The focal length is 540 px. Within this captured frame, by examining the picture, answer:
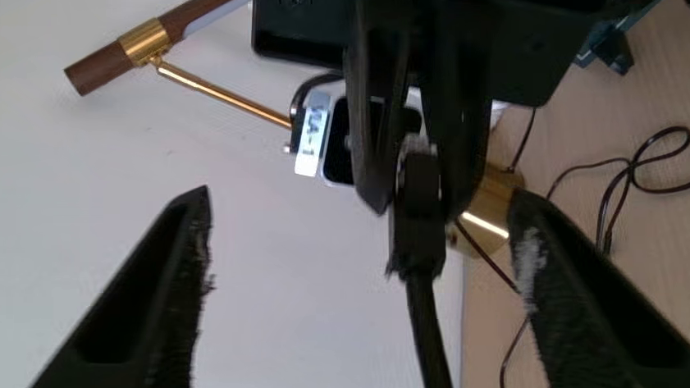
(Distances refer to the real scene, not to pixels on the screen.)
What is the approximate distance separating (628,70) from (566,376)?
550 millimetres

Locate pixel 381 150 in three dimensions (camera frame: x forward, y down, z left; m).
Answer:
(0.149, -0.012, -0.010)

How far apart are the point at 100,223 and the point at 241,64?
0.977 feet

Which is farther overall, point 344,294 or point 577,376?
point 344,294

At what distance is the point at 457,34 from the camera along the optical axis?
0.551 ft

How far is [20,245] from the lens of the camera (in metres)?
0.468

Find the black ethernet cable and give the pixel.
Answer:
[437,367]

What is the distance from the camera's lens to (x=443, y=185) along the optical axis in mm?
147

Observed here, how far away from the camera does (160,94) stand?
639mm

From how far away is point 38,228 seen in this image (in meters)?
0.485

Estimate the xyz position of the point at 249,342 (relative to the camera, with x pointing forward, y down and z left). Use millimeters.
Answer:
(502, 143, 91)

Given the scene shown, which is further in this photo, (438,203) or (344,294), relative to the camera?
(344,294)

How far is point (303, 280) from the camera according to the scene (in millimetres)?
568

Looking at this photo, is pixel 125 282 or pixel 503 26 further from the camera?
pixel 503 26

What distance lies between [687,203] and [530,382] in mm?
196

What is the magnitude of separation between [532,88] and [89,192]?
1.520 feet

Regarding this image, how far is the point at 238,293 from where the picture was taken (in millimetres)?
528

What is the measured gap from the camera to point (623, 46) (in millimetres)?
554
